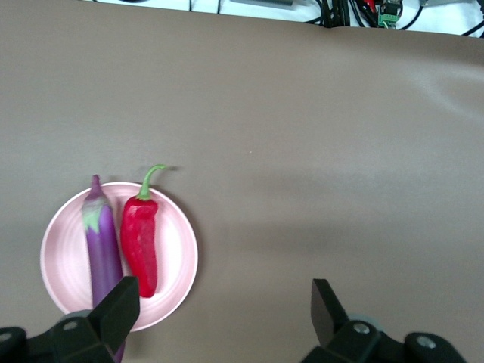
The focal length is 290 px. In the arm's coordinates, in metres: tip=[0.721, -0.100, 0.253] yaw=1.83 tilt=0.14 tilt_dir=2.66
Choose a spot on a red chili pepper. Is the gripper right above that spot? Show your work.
Red chili pepper: at (138, 227)
Going straight down, the gripper lands at: (220, 231)
Error right in the image ≈ -0.102 m
Error up in the image ≈ 0.014 m
Image right, in the arm's axes = (cos(yaw), sin(yaw)) = (cos(1.83), sin(1.83)) = (-0.256, 0.967)
Image up, in the arm's axes = (-sin(yaw), cos(yaw)) = (-0.967, -0.256)
Move = error right × image right + error up × image up = -0.102 × (-0.256, 0.967) + 0.014 × (-0.967, -0.256) = (0.013, -0.102) m
New position = tip + move = (0.721, -0.100) + (0.013, -0.102) = (0.734, -0.202) m
Distance to move = √(0.013² + (-0.102)²) = 0.103 m
Lined up (within 0.02 m)? 0.103 ≥ 0.02, so no
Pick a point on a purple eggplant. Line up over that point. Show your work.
Purple eggplant: at (104, 257)
Going straight down, the gripper lands at: (220, 231)
Error right in the image ≈ -0.141 m
Error up in the image ≈ -0.022 m
Image right, in the arm's axes = (cos(yaw), sin(yaw)) = (cos(1.83), sin(1.83)) = (-0.256, 0.967)
Image up, in the arm's axes = (-sin(yaw), cos(yaw)) = (-0.967, -0.256)
Move = error right × image right + error up × image up = -0.141 × (-0.256, 0.967) + (-0.022) × (-0.967, -0.256) = (0.057, -0.131) m
New position = tip + move = (0.721, -0.100) + (0.057, -0.131) = (0.778, -0.231) m
Distance to move = √(0.057² + (-0.131)²) = 0.143 m
Lined up before the move (within 0.02 m)? 0.143 ≥ 0.02, so no
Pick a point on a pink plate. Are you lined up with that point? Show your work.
Pink plate: at (64, 259)
Going straight down, the gripper lands at: (220, 231)
Error right in the image ≈ -0.209 m
Error up in the image ≈ -0.031 m
Image right, in the arm's axes = (cos(yaw), sin(yaw)) = (cos(1.83), sin(1.83)) = (-0.256, 0.967)
Image up, in the arm's axes = (-sin(yaw), cos(yaw)) = (-0.967, -0.256)
Move = error right × image right + error up × image up = -0.209 × (-0.256, 0.967) + (-0.031) × (-0.967, -0.256) = (0.083, -0.194) m
New position = tip + move = (0.721, -0.100) + (0.083, -0.194) = (0.804, -0.294) m
Distance to move = √(0.083² + (-0.194)²) = 0.211 m
Lined up (within 0.02 m)? 0.211 ≥ 0.02, so no
